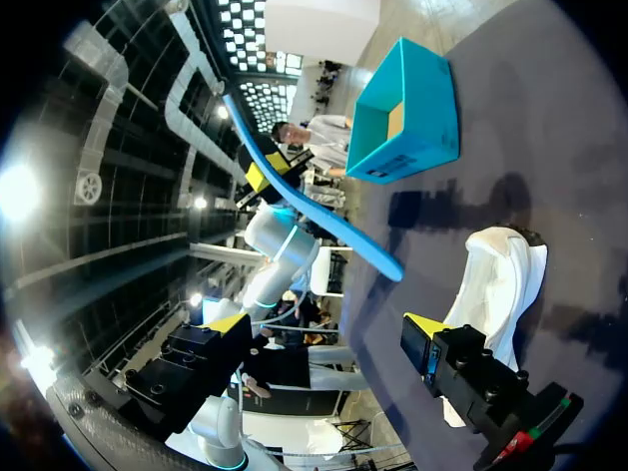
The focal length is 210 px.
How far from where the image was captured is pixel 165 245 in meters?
4.66

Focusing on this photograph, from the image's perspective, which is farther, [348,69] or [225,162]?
[225,162]

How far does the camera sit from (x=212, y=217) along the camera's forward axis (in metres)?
6.70

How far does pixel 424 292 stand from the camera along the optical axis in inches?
15.42

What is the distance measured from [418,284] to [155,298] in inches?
234.76

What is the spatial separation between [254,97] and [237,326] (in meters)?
8.22

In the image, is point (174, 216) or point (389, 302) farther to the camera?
point (174, 216)

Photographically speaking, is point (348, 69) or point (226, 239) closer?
point (348, 69)

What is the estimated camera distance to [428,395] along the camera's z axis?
0.913 feet

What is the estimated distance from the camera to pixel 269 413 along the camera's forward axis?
7.247ft

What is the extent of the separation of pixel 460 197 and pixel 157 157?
5769 millimetres

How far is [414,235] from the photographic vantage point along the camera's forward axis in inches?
18.25

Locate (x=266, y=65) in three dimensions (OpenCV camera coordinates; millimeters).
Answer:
(-1656, -5499, 5027)

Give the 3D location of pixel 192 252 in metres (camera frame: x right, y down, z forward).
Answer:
(-3.818, 0.520, 5.778)

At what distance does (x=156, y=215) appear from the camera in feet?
13.84

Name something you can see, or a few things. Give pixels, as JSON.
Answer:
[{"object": "insole", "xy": [305, 210]}]

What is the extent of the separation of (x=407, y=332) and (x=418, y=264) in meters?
0.39

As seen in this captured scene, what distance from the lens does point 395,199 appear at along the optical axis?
0.58 meters
